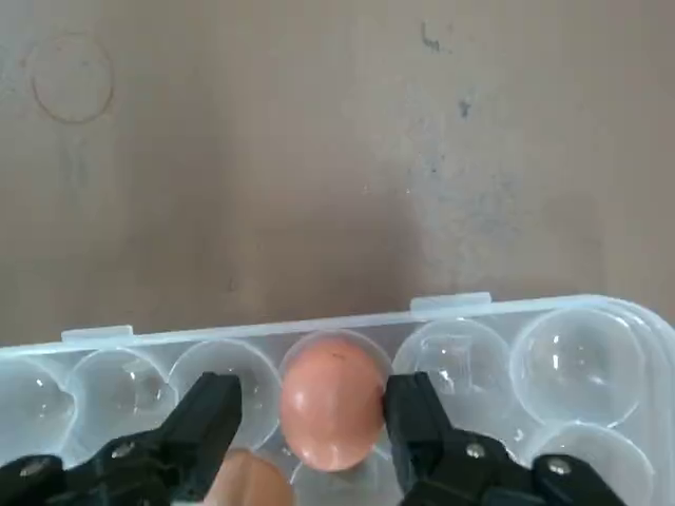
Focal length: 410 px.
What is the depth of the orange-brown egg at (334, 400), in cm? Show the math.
Physical span ≈ 5.0 cm
Opposite edges: (334, 331), (334, 472)
Span in the image = 472 - 331 = 141 px
Distance from the camera = focal length × physical span / span in the image = 410 × 5.0 / 141 = 14.5 cm
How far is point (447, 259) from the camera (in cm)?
18.7
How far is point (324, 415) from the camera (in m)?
0.143
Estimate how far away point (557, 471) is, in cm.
8.5
